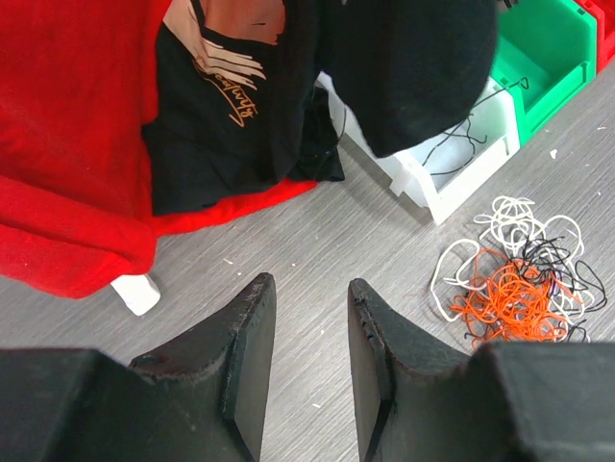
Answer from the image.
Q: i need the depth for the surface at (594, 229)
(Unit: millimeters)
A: 429 mm
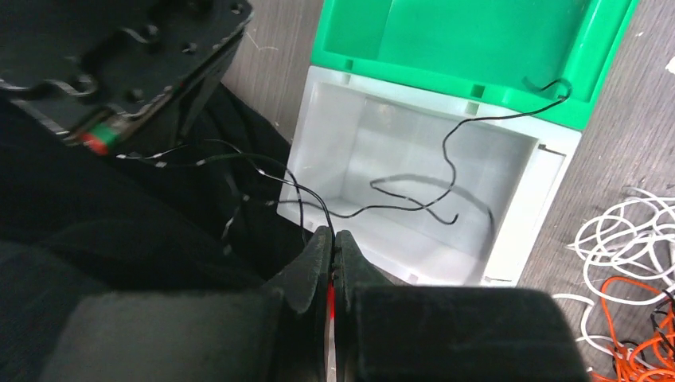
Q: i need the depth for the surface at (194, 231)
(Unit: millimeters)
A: 249 mm
